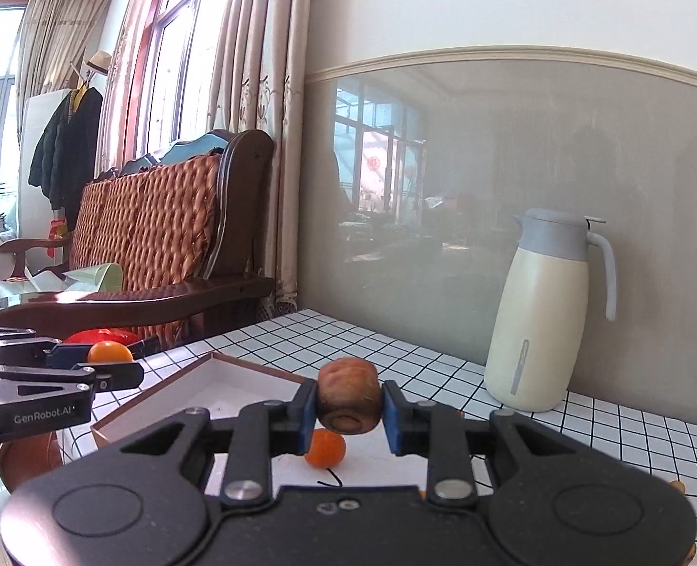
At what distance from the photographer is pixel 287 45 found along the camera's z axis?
71.9 centimetres

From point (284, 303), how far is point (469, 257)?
0.45 metres

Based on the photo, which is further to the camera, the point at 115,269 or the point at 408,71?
the point at 115,269

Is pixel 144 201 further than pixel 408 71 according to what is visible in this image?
Yes

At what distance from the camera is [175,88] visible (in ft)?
4.43

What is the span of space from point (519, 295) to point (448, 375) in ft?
0.59

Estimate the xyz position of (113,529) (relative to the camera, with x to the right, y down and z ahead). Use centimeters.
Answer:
(-3.7, 3.8, 3.6)

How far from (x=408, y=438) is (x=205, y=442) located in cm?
5.6

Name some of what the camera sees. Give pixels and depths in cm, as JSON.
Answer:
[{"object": "brown wrinkled fruit", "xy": [348, 399], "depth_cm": 12.5}, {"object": "small orange fruit", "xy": [325, 447], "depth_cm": 31.2}]

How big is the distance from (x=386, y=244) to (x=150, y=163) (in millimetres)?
953

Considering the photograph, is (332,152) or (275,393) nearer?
(275,393)

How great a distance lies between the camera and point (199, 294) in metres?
0.64

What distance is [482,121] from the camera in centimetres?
54.6

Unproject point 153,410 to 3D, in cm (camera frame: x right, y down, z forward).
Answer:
(-22.1, 14.1, 34.1)

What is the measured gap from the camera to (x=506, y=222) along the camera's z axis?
55.0 cm

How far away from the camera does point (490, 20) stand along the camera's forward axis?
1.634 ft

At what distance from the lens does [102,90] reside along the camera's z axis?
5.469 ft

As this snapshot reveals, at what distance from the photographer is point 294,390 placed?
0.42m
